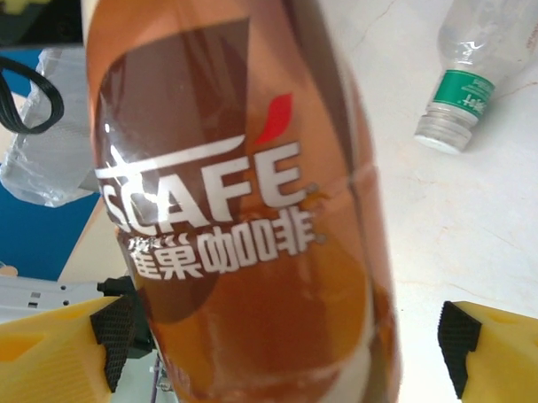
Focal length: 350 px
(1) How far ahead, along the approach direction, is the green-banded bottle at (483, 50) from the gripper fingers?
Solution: Approximately 20.4cm.
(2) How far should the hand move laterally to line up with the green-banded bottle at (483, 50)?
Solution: My estimate is 14.4cm right.
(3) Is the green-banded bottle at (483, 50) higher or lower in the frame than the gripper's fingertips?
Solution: The green-banded bottle at (483, 50) is higher in the frame.
